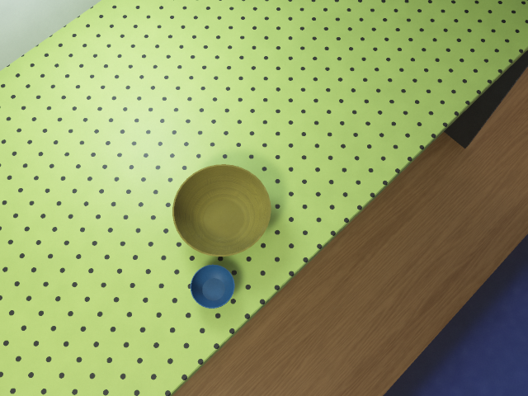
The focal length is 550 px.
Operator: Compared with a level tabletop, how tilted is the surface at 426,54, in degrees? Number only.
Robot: 0
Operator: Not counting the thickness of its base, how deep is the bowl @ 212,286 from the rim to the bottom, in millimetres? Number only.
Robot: 27
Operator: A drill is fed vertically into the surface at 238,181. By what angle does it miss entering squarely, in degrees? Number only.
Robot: 53
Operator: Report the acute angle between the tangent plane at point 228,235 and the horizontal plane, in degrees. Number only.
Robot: 5
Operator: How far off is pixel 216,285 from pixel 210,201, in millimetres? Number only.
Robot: 170
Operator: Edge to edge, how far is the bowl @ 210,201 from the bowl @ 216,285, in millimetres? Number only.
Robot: 19
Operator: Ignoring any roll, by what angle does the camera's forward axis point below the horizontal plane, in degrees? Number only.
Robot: 68
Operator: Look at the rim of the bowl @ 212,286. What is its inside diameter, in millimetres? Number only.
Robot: 78
